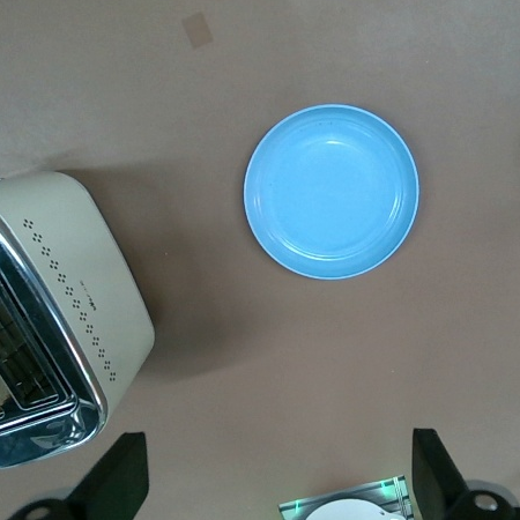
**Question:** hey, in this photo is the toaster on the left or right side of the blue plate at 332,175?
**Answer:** left

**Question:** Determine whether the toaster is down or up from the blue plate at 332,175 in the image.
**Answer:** down

